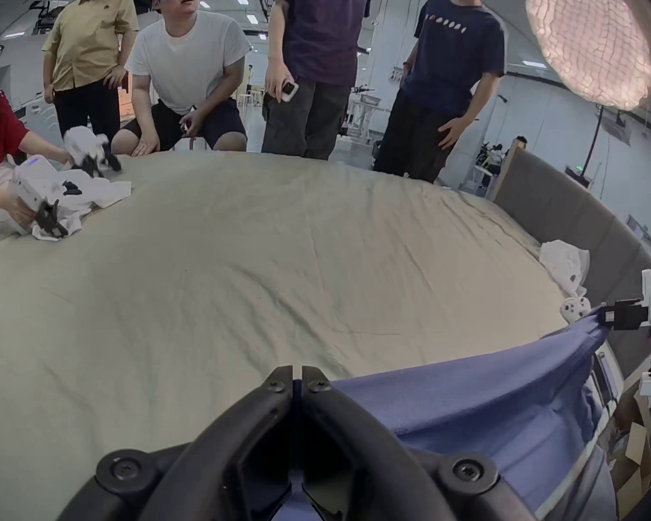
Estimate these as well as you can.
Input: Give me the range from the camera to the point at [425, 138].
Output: About 985 millimeters
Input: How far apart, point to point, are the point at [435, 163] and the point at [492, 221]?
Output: About 373 millimeters
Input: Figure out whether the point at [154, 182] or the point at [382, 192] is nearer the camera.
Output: The point at [154, 182]
